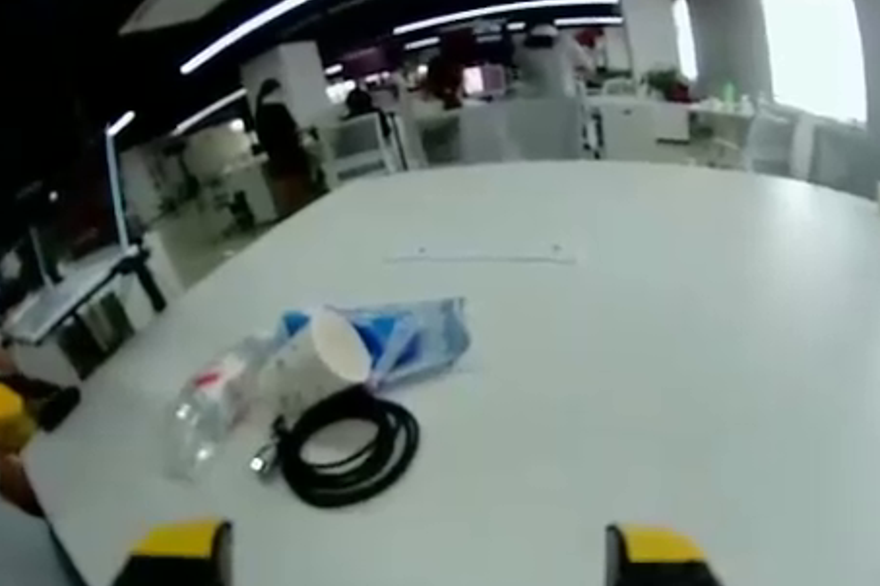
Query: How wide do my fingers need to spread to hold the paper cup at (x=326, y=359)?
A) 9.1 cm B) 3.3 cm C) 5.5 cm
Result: C)
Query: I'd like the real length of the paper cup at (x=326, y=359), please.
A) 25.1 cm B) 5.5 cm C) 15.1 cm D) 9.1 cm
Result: D)
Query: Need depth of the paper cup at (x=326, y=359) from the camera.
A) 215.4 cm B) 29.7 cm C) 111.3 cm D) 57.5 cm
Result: B)
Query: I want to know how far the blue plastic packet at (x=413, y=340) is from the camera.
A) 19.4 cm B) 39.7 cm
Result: B)
